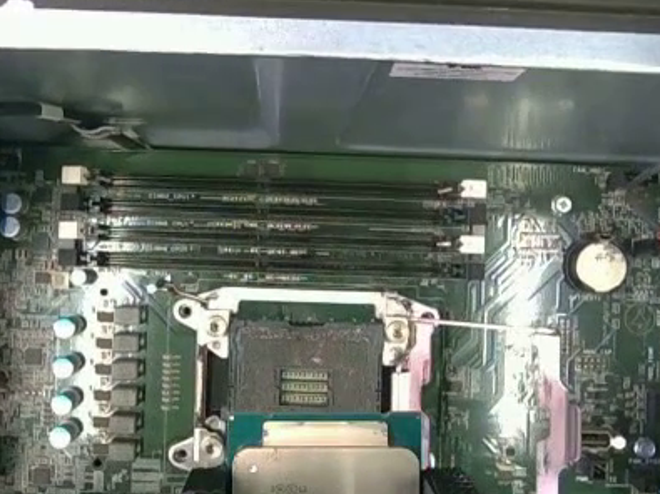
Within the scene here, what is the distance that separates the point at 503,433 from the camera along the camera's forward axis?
0.27 meters

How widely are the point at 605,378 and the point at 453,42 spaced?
0.650 feet

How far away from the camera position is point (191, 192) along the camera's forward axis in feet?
0.84

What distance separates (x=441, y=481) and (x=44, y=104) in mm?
158

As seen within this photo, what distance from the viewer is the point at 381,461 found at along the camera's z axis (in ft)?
0.48

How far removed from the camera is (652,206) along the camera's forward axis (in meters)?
0.27

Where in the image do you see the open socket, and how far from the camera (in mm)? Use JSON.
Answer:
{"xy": [299, 373], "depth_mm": 256}

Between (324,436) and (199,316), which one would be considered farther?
(199,316)

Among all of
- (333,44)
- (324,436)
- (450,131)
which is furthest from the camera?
(450,131)

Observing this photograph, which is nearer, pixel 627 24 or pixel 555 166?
pixel 627 24

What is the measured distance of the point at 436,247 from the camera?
0.26 metres

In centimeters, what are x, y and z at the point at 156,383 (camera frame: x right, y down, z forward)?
(-6.8, 5.3, 25.4)

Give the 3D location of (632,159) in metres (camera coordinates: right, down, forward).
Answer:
(0.116, -0.034, 0.260)

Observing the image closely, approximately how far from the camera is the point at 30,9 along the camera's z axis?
107 millimetres

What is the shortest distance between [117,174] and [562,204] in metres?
0.17

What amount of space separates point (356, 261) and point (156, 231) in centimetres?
7.9

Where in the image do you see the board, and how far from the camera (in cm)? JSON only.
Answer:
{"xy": [538, 401], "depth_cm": 26.6}

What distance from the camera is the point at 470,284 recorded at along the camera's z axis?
0.26 meters

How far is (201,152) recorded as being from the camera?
10.14 inches
